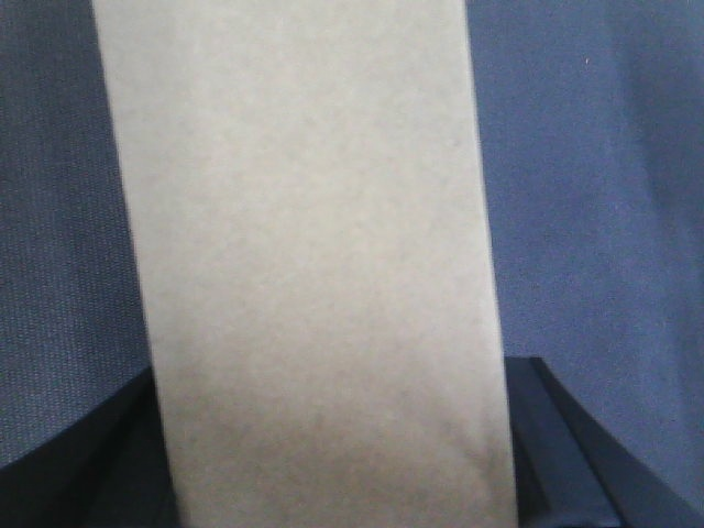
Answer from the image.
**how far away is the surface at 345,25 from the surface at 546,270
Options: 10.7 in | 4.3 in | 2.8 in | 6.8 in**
10.7 in

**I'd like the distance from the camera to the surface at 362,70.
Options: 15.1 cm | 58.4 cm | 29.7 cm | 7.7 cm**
7.7 cm

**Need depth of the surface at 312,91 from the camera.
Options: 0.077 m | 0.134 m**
0.077 m

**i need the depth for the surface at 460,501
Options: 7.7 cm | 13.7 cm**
7.7 cm

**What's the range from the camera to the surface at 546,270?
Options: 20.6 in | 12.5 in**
12.5 in

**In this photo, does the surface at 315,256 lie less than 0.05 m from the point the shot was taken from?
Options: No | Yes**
No

